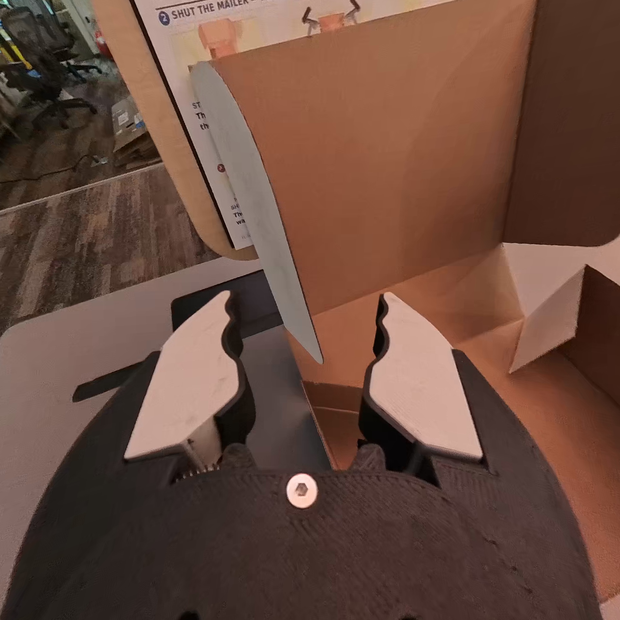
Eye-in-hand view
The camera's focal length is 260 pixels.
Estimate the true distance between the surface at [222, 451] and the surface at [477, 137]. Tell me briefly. Going straight from the surface at [222, 451] to the surface at [477, 137] covers 0.346 m.
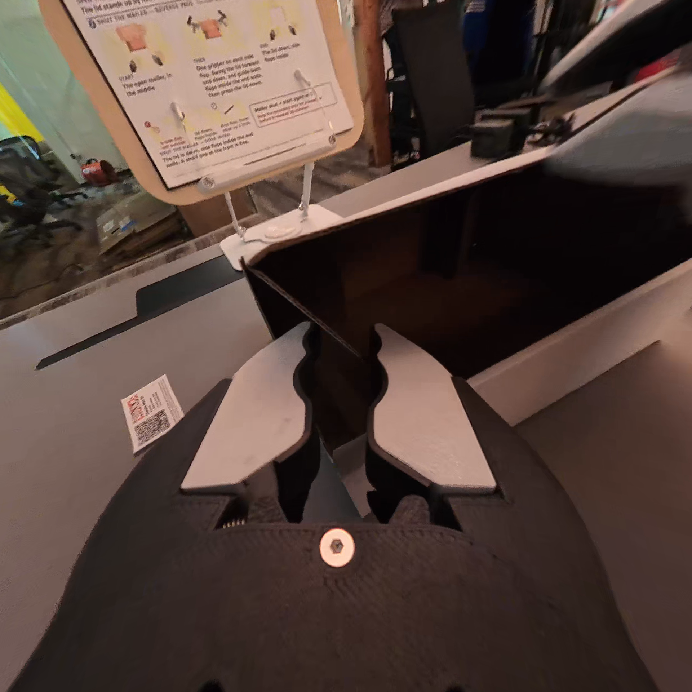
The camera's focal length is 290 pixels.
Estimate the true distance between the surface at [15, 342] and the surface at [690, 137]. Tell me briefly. Going straight from the surface at [15, 342] to the surface at [690, 137] covers 0.726 m.
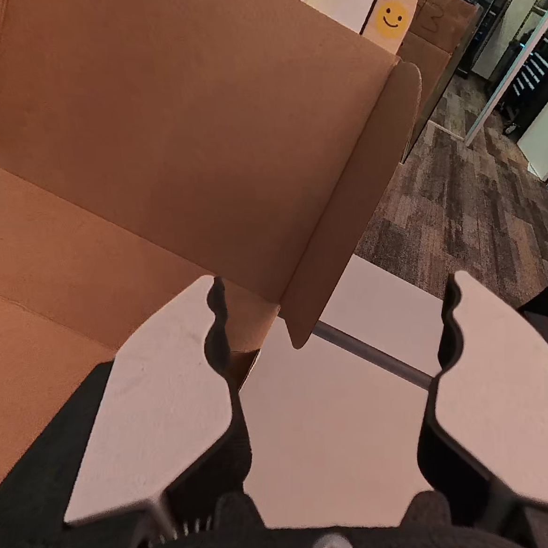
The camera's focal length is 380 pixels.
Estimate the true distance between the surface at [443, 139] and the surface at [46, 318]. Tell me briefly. Going straight from the surface at [443, 139] to the surface at [46, 318] covers 3.758 m.
